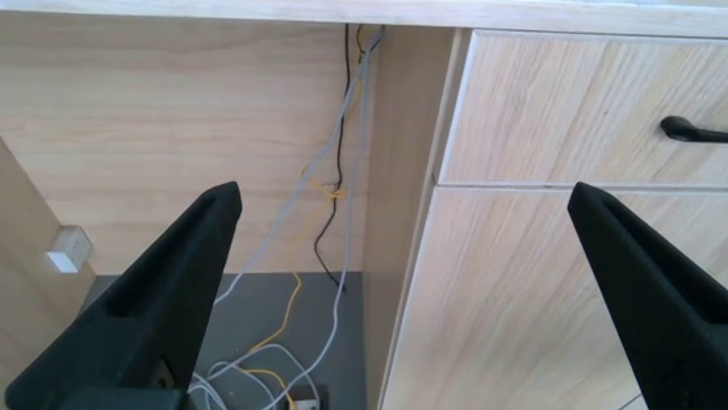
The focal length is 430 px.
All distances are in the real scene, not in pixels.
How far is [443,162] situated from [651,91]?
0.469 ft

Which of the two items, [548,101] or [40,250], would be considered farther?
[40,250]

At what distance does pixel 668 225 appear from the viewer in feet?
1.318

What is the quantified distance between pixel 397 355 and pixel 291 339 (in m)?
0.589

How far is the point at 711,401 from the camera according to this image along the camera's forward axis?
0.238ft

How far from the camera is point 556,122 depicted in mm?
298

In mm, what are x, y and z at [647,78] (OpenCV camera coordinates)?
(180, -81, 273)

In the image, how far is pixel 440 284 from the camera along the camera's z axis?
0.465 metres

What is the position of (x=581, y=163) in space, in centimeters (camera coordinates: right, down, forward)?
(16.7, -3.1, 33.1)

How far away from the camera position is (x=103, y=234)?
1.095m

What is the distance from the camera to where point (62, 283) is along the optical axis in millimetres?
1042

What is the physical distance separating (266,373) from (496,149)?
2.996 ft

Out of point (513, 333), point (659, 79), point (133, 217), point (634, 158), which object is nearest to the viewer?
point (659, 79)

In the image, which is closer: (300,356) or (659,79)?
(659,79)

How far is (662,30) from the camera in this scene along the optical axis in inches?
9.73

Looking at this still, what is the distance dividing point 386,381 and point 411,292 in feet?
0.752

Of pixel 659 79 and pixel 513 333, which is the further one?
pixel 513 333

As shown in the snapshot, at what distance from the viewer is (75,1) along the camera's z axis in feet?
0.731

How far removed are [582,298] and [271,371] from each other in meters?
0.780

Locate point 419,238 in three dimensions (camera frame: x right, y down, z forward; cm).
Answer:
(5.1, 3.3, 40.4)

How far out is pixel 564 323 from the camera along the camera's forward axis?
0.550 meters

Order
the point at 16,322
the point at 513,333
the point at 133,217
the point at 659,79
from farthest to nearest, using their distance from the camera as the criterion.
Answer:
the point at 133,217 > the point at 16,322 > the point at 513,333 > the point at 659,79

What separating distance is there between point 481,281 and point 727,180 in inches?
9.21
